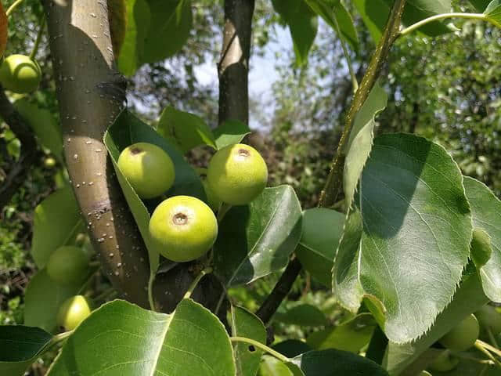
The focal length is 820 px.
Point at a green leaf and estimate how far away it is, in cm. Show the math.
Position in the image: (405, 236)
Opposite edges: (392, 339), (417, 137)
Size in the image = sqrt((417 - 392)**2 + (339 - 137)**2) = 204 px
Actual size ~ 8.3 cm
Distance = focal length * actual size / size in the image = 820 * 8.3 / 204 = 33.4 cm
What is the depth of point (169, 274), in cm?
35.1
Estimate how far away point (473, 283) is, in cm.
35.7
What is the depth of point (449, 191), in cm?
34.2
